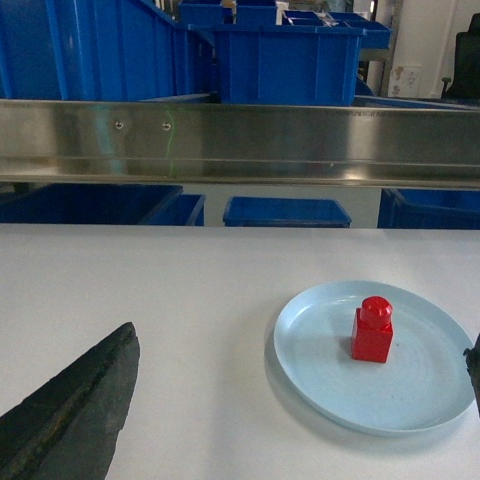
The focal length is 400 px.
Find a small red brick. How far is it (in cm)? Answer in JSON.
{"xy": [371, 331], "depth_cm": 34.5}
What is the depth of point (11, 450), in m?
0.061
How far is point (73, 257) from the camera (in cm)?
51.1
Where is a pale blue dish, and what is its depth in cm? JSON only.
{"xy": [373, 396], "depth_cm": 33.1}
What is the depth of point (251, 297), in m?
0.450
